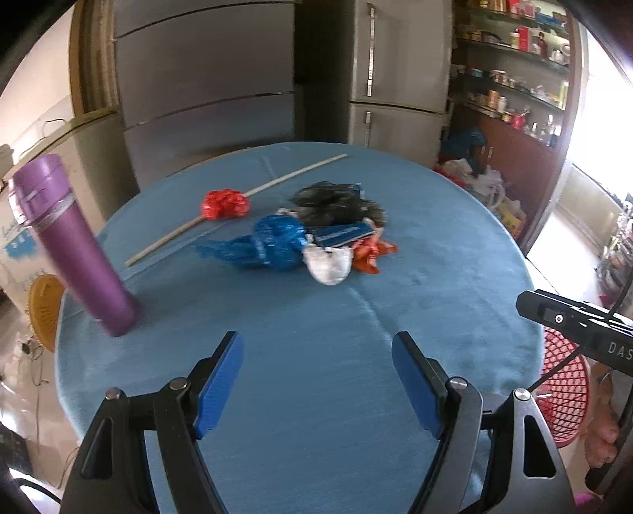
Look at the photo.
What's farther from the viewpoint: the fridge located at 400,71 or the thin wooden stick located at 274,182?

The fridge.

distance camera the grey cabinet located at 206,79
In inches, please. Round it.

Approx. 19 inches.

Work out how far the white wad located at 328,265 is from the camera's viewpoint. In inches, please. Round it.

Approx. 10 inches.

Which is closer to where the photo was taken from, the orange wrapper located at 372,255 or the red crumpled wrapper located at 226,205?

The orange wrapper.

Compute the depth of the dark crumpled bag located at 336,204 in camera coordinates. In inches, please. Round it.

Approx. 12 inches.

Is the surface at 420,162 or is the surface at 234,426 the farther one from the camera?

The surface at 420,162.

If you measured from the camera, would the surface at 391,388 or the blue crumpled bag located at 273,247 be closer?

The surface at 391,388.

